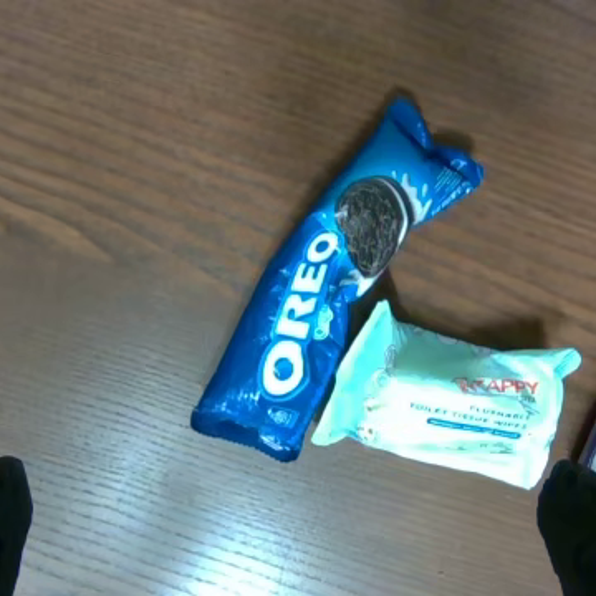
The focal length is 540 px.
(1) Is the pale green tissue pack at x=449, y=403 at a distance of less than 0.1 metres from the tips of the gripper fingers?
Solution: No
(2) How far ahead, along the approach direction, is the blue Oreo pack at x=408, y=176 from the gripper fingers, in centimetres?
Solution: 19.1 centimetres
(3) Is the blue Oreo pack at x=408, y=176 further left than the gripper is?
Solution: No
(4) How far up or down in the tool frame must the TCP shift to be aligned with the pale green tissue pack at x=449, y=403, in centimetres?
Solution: Down: 8.8 centimetres
